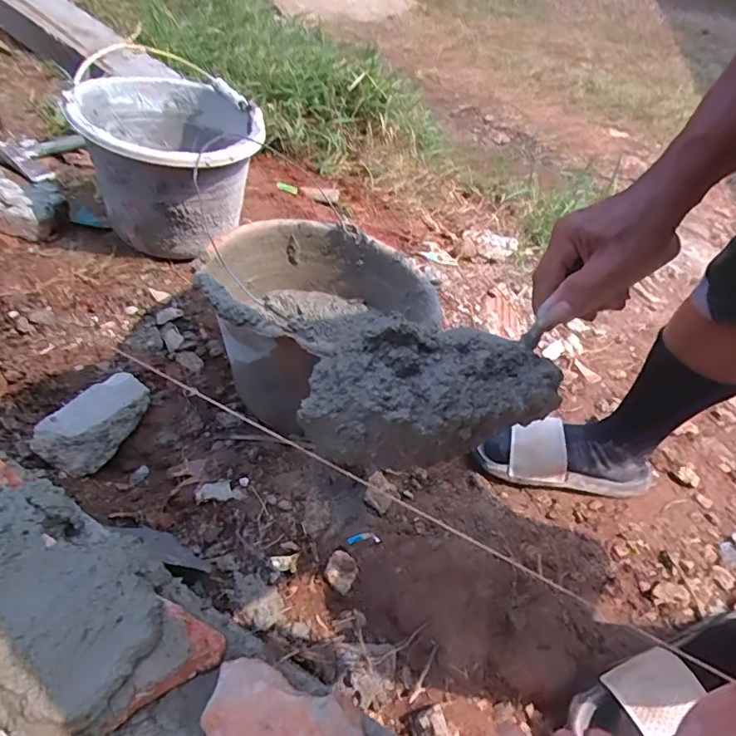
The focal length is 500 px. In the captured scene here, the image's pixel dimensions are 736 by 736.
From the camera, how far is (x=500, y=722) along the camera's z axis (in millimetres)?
506

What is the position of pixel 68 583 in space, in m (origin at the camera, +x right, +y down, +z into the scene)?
(-0.209, 0.151, 0.353)

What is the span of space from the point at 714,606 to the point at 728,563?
76 mm

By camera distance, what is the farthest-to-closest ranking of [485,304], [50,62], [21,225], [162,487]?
[50,62] > [485,304] > [21,225] > [162,487]

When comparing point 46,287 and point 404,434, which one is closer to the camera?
point 404,434

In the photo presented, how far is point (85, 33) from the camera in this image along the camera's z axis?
1342mm

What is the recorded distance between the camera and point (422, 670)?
51.3 cm

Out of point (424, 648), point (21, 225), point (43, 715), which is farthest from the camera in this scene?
point (21, 225)

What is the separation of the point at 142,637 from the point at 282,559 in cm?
22.9

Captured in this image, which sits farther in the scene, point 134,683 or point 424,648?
point 424,648

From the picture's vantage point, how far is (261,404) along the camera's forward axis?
643mm

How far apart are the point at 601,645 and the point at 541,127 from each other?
5.484ft

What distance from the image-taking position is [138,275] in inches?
29.51

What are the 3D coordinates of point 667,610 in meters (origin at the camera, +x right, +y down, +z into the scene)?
(0.353, 0.285, 0.595)

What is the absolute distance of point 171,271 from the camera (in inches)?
30.31

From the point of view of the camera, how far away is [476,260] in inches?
41.69

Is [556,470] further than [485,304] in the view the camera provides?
No

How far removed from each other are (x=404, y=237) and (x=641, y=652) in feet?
2.650

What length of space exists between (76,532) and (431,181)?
110.9 centimetres

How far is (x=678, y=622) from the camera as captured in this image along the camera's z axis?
0.582 meters

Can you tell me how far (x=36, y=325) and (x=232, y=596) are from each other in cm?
45.2

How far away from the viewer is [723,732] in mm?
229

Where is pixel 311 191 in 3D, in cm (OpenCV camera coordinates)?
(-12.3, -38.6, 110.4)
